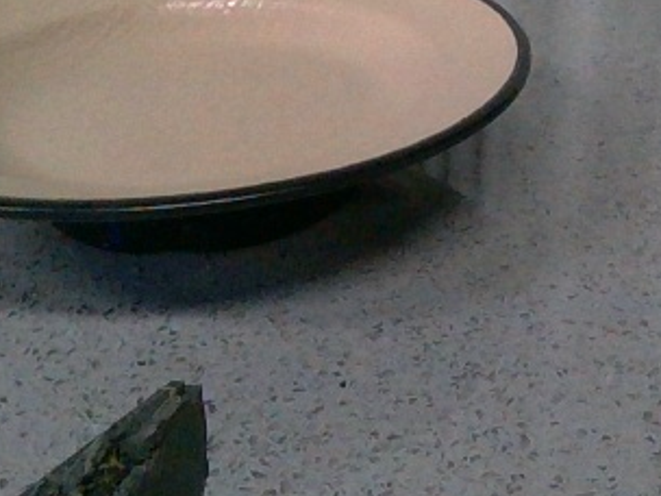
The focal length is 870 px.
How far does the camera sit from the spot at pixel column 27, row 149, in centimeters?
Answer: 29.1 cm
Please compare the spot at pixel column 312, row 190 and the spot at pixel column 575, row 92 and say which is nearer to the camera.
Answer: the spot at pixel column 312, row 190
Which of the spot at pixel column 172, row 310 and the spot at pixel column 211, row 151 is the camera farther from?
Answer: the spot at pixel column 211, row 151
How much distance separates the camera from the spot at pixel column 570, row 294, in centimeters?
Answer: 24.1 cm
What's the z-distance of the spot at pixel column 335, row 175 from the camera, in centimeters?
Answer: 20.9 cm
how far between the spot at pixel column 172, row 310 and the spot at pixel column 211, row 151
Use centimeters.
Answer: 6.3 cm
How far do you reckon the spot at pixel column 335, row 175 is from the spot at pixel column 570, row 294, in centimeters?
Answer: 8.0 cm
